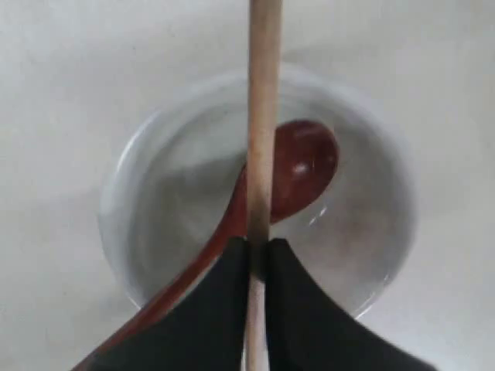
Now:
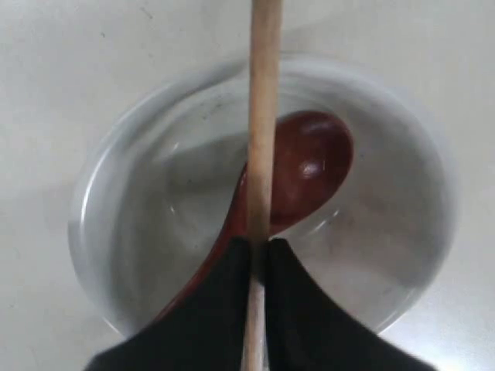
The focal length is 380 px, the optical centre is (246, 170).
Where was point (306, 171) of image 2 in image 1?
[297, 172]
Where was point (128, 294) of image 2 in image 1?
[140, 269]
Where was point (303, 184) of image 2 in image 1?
[294, 184]
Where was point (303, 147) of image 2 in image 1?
[295, 151]
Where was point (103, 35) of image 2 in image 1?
[131, 50]
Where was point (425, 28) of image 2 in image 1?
[402, 55]
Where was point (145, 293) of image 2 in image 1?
[154, 271]
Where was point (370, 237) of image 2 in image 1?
[351, 233]
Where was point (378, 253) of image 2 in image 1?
[357, 246]
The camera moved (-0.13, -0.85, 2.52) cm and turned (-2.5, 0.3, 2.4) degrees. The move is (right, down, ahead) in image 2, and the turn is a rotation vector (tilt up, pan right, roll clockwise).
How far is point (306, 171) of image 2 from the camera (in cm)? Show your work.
Match in image 1: (297, 172)
Lens distortion: small
Without the rotation = (297, 172) rotated by (2.5, -0.3, -2.4) degrees = (295, 153)
Disparity in y = 153 - 171 = -18 px
Pixels from centre = 153 - 170 = -17 px
Depth = (focal length · move down - pixels from centre · move ahead) / disparity = (380 · (-0.85) - (-17) · 2.52) / (-18) = (-323 - (-42.84)) / (-18) = -280.16 / (-18) = 15.6 cm
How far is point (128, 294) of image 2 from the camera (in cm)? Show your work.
Match in image 1: (140, 269)
Lens distortion: small
Without the rotation = (140, 269) rotated by (2.5, -0.3, -2.4) degrees = (143, 256)
Disparity in y = 256 - 294 = -38 px
Pixels from centre = 256 - 170 = 86 px
Depth = (focal length · move down - pixels from centre · move ahead) / disparity = (380 · (-0.85) - 86 · 2.52) / (-38) = (-323 - 216.72) / (-38) = -539.72 / (-38) = 14.2 cm
